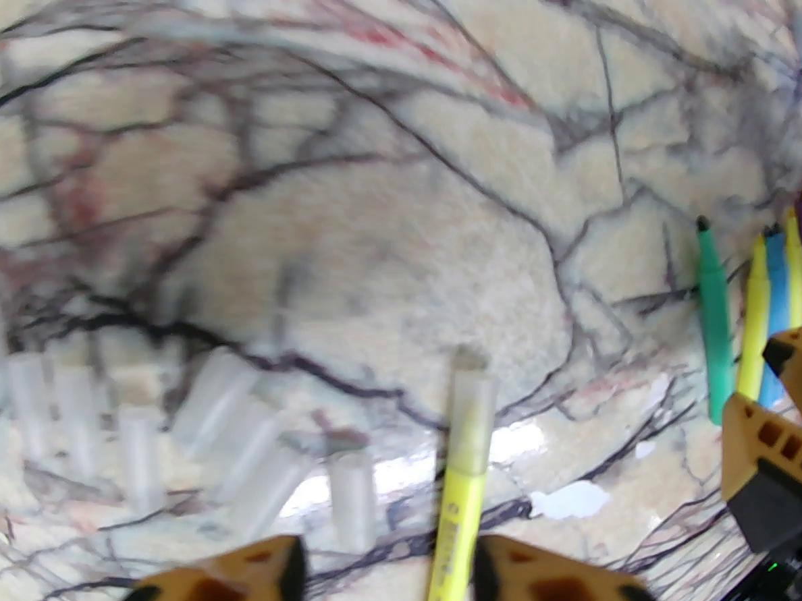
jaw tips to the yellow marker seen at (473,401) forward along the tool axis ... 6cm
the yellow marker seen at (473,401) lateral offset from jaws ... 4cm right
